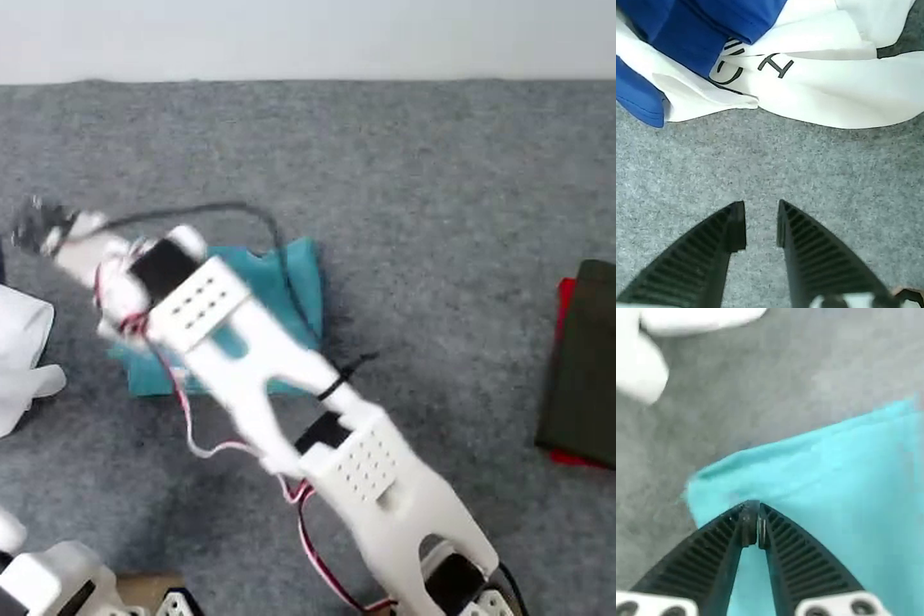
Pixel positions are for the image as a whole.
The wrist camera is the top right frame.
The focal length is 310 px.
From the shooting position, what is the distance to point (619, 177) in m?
0.253

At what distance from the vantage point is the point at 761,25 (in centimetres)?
19.8

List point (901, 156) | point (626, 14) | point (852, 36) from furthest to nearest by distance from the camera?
point (901, 156) → point (852, 36) → point (626, 14)

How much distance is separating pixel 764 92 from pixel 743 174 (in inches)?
2.71

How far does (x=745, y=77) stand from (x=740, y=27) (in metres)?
0.030

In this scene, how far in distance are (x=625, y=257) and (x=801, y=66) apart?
0.218 metres

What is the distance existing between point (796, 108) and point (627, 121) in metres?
0.132

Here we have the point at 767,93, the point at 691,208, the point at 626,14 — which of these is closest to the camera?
the point at 626,14

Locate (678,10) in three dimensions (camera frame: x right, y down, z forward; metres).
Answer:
(-0.052, -0.081, 0.179)

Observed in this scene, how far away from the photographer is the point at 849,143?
228mm

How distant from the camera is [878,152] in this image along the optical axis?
0.748ft

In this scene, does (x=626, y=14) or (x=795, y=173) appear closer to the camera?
(x=626, y=14)

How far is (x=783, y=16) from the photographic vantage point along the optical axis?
0.663 ft

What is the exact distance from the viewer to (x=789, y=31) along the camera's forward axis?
193mm

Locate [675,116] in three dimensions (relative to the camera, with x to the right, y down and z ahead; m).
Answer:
(-0.069, -0.027, 0.228)

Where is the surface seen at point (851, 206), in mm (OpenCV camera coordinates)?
(62, 40, 239)

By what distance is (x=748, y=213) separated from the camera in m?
0.249

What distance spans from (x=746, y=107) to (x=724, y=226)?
0.405ft

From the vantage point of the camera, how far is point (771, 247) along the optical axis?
254 millimetres

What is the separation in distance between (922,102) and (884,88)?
2.1 cm

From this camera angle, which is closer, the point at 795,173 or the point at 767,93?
the point at 767,93

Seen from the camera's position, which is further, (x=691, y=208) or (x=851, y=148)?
(x=691, y=208)

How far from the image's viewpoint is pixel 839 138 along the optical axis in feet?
0.749
